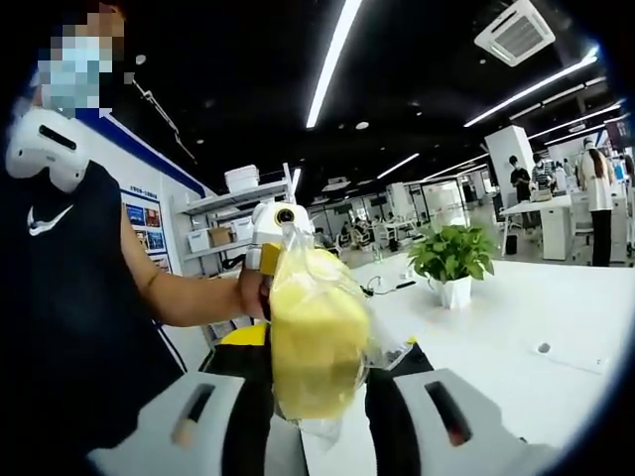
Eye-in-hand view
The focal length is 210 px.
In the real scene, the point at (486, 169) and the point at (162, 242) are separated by 7.33 m, point to point.
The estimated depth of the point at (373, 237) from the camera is 5.84 m.
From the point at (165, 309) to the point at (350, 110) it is 3.25 m.
